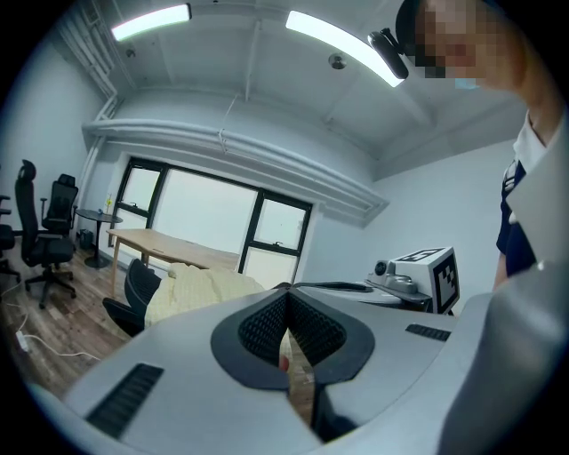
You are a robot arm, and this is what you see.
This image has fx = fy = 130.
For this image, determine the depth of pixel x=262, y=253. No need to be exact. 227 cm
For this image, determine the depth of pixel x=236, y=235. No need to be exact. 215 cm
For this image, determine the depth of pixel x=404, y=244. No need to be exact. 160 cm
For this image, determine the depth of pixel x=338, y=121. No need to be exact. 209 cm
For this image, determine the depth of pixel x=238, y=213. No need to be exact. 216 cm
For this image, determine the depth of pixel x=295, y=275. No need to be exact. 239 cm
